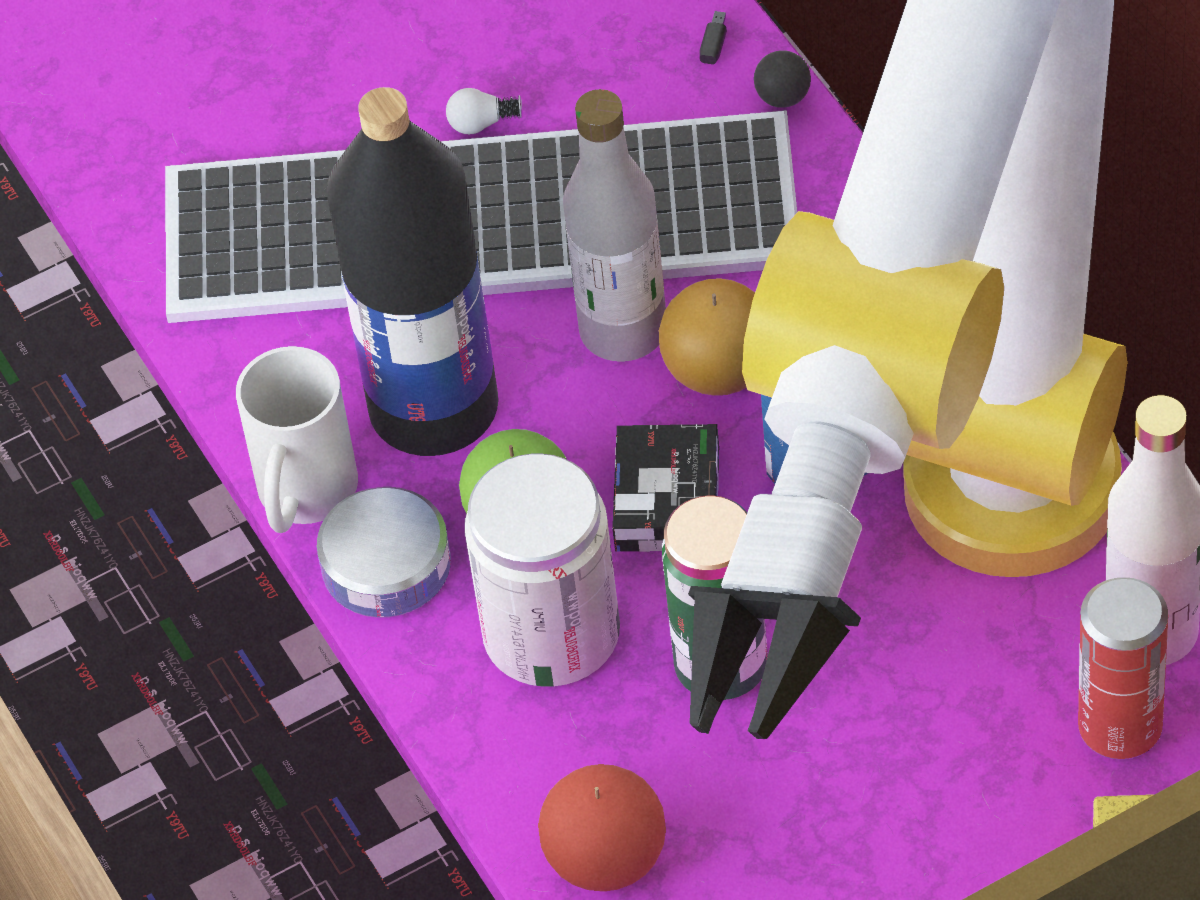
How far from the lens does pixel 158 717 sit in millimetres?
3835

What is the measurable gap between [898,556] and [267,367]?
42.8cm

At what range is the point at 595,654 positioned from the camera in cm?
297.6

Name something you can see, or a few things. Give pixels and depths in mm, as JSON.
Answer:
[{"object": "plug", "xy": [713, 39], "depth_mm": 3284}]

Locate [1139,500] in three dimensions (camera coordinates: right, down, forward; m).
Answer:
(0.329, 0.031, 2.843)

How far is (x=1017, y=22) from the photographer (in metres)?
2.58

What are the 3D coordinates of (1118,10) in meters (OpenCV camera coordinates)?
(0.389, -0.330, 3.500)

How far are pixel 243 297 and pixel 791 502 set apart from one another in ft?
2.32

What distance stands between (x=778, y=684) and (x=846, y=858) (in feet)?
1.31

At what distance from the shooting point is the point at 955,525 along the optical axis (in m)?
3.00

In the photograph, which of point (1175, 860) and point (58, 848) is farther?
point (58, 848)

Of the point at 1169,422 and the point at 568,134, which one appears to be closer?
the point at 1169,422

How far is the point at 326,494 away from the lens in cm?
306.0

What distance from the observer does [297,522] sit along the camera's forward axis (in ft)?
10.10

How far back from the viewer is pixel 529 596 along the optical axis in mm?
2901

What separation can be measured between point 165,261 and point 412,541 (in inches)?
12.77

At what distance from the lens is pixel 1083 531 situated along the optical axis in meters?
3.00

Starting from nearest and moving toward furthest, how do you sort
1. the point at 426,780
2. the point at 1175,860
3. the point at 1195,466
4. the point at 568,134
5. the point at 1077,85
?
the point at 1175,860 < the point at 1077,85 < the point at 426,780 < the point at 568,134 < the point at 1195,466
